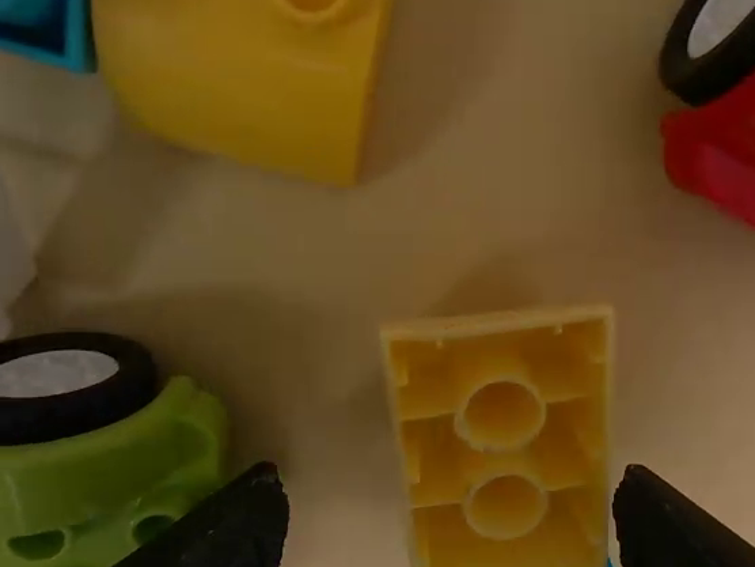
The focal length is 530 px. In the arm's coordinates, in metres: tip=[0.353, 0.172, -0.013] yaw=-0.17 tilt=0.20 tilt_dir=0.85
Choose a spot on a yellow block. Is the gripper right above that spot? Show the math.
Yellow block: pixel (249, 65)
Going straight down, the gripper lands at: (448, 494)
Offset right in the image ≈ -0.025 m
Offset up in the image ≈ 0.069 m
Image right, in the arm's axes = (cos(yaw), sin(yaw)) = (cos(-0.17), sin(-0.17)) = (0.986, -0.169)
Image up, in the arm's axes = (-sin(yaw), cos(yaw)) = (0.169, 0.986)
Move = offset right * image right + offset up * image up = -0.025 * (0.986, -0.169) + 0.069 * (0.169, 0.986) = (-0.013, 0.072) m
Target = tip + move = (0.353, 0.172) + (-0.013, 0.072) = (0.340, 0.244) m
Length of the move = sqrt((-0.013)^2 + 0.072^2) = 0.073 m
Lined up (within 0.02 m)? 0.073 >= 0.02, so no
